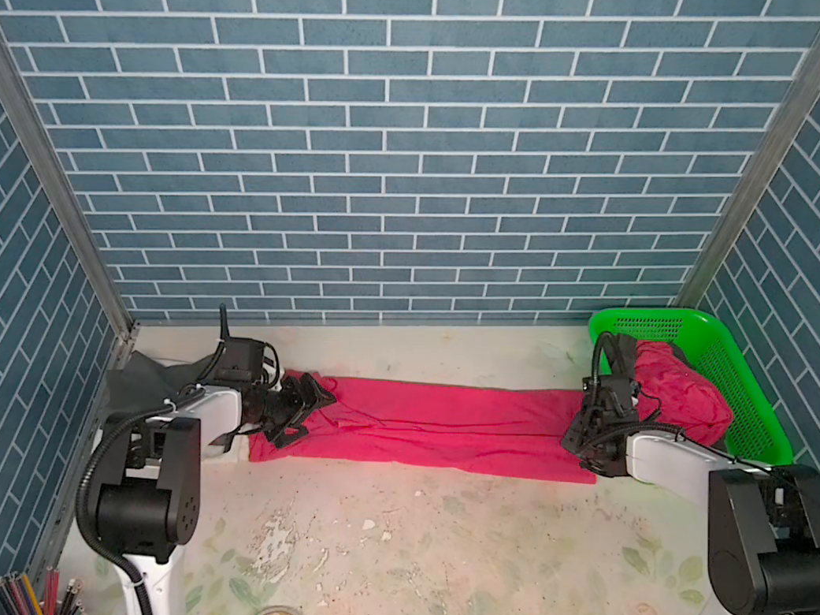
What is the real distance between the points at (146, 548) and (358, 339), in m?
0.72
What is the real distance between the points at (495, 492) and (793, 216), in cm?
65.7
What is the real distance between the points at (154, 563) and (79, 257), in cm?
75.0
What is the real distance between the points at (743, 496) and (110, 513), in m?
0.58
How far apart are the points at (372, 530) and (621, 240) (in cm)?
71.9
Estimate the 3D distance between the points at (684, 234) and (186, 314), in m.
1.03
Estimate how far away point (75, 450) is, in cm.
109.1
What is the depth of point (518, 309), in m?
1.24
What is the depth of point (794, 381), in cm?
92.6
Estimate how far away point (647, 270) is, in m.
1.18
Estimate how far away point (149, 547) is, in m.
0.57
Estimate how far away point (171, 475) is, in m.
0.57
